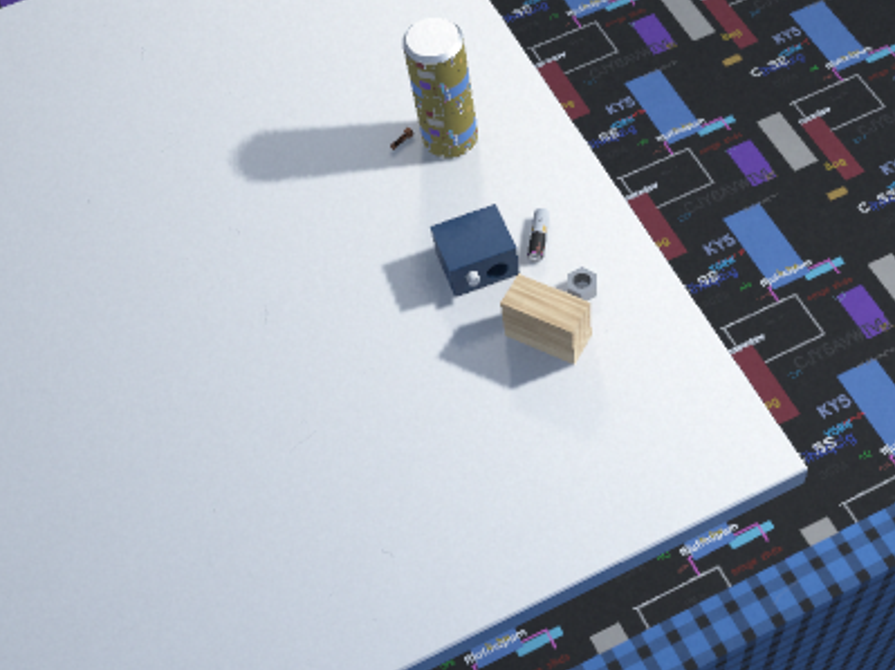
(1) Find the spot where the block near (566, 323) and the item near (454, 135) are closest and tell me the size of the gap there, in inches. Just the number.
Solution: 7
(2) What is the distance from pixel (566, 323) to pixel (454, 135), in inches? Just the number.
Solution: 10
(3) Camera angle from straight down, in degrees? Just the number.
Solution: 33
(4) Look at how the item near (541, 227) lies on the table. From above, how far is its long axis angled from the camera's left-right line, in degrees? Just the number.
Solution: 80
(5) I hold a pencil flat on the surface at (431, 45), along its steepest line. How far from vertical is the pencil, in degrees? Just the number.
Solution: 88
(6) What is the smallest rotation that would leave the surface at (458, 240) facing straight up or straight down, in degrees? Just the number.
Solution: 0
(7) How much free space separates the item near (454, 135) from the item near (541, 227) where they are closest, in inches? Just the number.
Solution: 4
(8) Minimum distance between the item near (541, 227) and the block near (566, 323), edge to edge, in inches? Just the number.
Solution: 2
